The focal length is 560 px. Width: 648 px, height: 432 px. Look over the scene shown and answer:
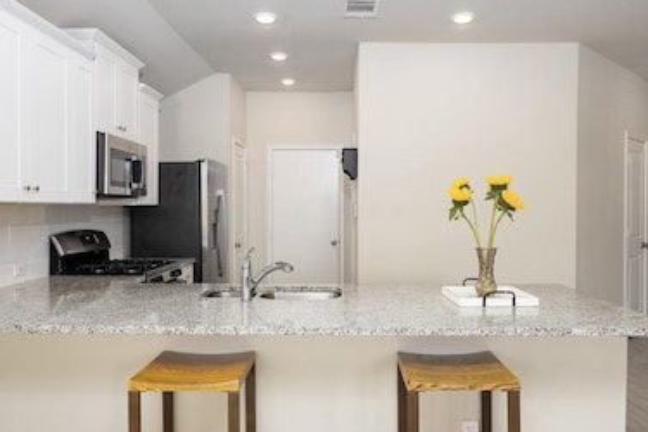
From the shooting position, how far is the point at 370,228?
408cm

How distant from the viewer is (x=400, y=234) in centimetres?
409

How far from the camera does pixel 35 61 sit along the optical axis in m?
2.58

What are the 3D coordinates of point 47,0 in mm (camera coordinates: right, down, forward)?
(-1422, -1108, 2872)

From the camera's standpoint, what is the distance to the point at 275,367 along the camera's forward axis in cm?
231

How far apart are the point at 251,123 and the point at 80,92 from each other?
2.92 metres

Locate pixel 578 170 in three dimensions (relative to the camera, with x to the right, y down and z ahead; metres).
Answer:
(1.88, -0.34, 4.09)

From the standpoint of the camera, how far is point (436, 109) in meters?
4.07

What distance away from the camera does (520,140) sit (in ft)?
13.3

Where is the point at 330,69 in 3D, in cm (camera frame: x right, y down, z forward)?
(6, -129, 488)

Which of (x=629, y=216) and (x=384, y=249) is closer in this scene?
(x=384, y=249)

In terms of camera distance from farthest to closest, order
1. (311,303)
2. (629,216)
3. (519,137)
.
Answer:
(629,216) → (519,137) → (311,303)

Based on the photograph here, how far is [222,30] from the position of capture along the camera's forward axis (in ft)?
12.4

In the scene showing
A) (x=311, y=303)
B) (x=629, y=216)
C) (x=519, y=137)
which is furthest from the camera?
(x=629, y=216)

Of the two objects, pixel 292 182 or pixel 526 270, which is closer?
pixel 526 270

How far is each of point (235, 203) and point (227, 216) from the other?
24.1 inches

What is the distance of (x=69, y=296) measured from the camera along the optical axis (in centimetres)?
252

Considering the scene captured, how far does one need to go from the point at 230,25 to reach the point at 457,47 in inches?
64.2

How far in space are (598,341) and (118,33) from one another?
321 cm

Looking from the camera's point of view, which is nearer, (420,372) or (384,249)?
(420,372)

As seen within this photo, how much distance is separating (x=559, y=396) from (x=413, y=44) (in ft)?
8.79

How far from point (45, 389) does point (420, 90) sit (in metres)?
3.04

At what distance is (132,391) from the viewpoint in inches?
73.8
